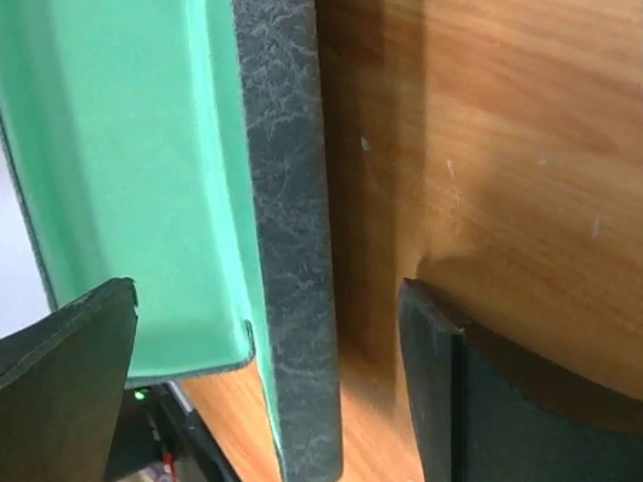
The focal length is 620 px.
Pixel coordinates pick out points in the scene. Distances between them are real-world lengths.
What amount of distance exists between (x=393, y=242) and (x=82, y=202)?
0.104m

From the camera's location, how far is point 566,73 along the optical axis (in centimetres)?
10.3

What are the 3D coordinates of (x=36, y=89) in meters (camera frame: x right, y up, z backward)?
(-0.086, 0.046, -0.180)

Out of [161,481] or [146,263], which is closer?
[146,263]

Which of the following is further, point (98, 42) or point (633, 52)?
point (98, 42)

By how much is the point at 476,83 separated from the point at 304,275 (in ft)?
0.175

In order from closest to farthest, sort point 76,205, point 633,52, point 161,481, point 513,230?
point 633,52, point 513,230, point 76,205, point 161,481

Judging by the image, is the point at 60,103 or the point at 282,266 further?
the point at 60,103

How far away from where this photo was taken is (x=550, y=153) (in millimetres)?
111

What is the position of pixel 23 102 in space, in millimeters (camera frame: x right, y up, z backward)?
(-90, 42, -179)

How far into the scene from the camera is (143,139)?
0.193 m

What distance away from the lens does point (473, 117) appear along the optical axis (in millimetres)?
124

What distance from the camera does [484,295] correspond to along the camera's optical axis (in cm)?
13.7

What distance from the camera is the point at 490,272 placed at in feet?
0.436

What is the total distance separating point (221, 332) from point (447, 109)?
0.420 ft

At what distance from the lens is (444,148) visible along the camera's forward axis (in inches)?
5.24

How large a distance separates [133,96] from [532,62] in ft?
0.409

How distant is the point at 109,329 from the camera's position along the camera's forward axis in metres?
0.126

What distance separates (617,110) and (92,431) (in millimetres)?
108

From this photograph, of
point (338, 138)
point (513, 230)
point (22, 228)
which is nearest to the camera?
point (513, 230)

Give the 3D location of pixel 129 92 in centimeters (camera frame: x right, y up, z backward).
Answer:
(-6.0, 4.6, -18.7)

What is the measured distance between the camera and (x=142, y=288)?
8.32 inches

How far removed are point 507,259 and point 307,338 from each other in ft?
0.156
